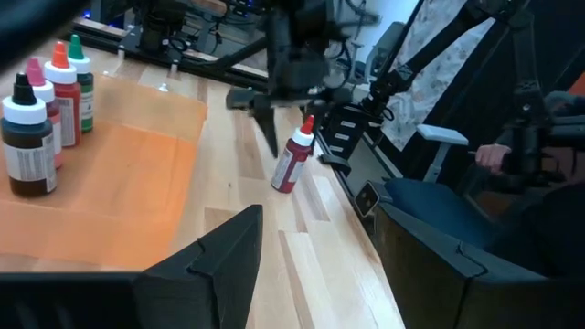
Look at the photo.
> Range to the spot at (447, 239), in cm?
about 7.4 cm
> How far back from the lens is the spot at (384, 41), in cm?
about 323.1 cm
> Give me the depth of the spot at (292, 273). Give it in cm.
about 32.9 cm
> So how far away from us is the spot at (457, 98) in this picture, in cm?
about 211.1 cm
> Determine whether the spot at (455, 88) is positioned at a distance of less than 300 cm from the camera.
yes
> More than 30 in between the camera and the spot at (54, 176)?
no
